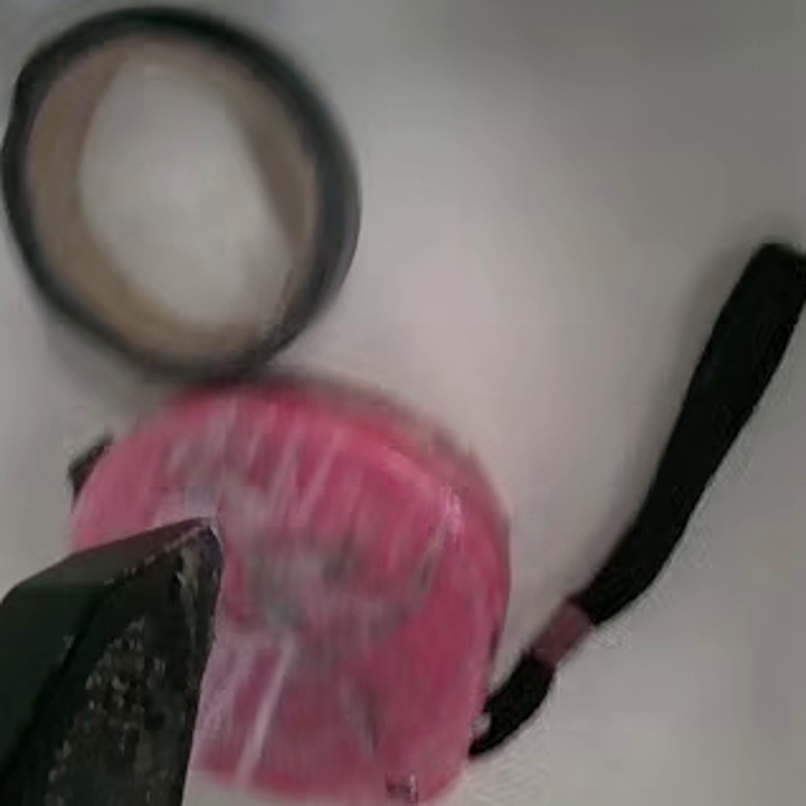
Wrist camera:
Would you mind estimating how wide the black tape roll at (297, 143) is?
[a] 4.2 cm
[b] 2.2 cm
a
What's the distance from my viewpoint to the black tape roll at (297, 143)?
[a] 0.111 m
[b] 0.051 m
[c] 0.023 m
a
